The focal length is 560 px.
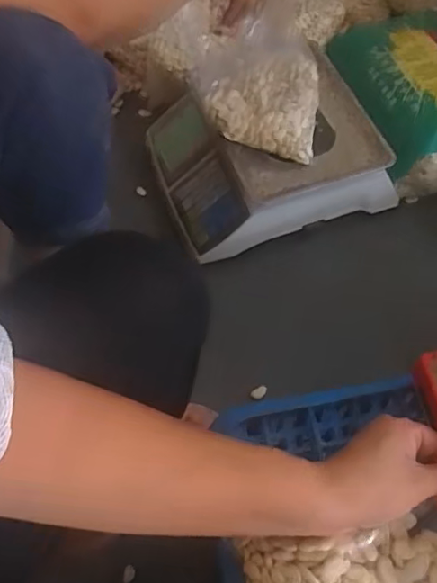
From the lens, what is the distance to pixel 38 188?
0.585 m

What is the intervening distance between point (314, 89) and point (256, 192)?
18.2 centimetres

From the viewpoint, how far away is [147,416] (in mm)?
354

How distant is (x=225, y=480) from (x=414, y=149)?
29.13 inches

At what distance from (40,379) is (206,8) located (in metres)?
0.964

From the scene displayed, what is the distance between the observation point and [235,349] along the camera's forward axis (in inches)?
34.42

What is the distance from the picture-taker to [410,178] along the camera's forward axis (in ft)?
2.963

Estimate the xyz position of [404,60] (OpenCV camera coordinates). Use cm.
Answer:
(32.4, -39.3, 96.9)

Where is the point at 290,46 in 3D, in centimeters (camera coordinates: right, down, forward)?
(12.8, -40.4, 96.9)

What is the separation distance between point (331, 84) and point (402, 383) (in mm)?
655

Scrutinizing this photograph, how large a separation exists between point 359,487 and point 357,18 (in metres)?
1.016

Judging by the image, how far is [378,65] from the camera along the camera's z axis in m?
0.976

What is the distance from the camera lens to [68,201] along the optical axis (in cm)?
61.3

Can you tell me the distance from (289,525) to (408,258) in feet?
2.176

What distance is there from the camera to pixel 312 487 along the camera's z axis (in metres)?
0.336

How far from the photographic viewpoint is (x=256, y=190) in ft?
2.865

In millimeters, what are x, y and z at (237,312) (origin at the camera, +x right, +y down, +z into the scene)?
(35, 37, 897)

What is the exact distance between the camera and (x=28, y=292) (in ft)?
1.434
